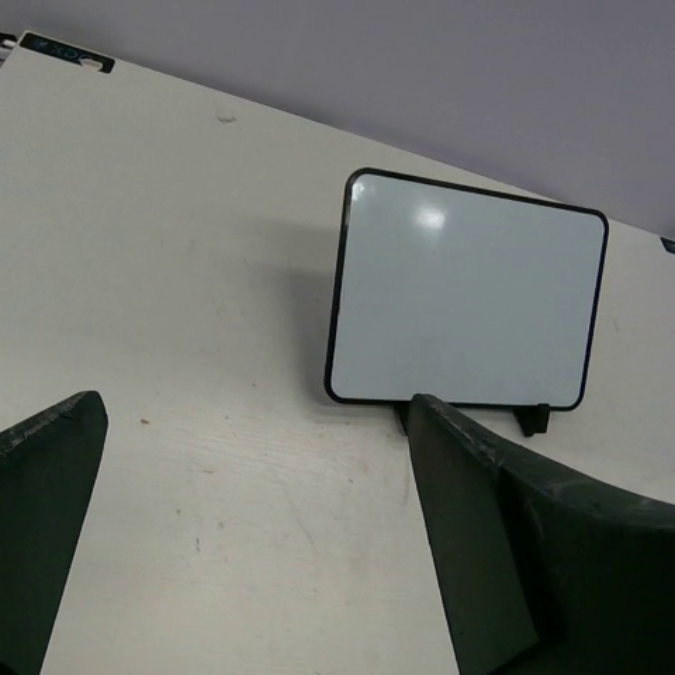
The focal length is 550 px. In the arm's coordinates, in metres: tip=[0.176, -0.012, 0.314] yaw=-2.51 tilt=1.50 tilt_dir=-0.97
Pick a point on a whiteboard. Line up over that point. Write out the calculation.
Whiteboard: at (467, 288)
Going straight down, the gripper lands at: (130, 601)
Error right in the picture ≈ 0.265 m
Error up in the picture ≈ 0.272 m
Picture right, in the arm's axes = (cos(yaw), sin(yaw)) = (cos(-2.51), sin(-2.51)) = (-0.807, -0.590)
Picture up, in the arm's axes = (-sin(yaw), cos(yaw)) = (0.590, -0.807)
Move = error right × picture right + error up × picture up = 0.265 × (-0.807, -0.590) + 0.272 × (0.590, -0.807) = (-0.053, -0.376) m
Target = tip + move = (0.176, -0.012) + (-0.053, -0.376) = (0.123, -0.388) m
Length of the move = √((-0.053)² + (-0.376)²) = 0.380 m
Lined up already (within 0.02 m)? 0.380 ≥ 0.02, so no
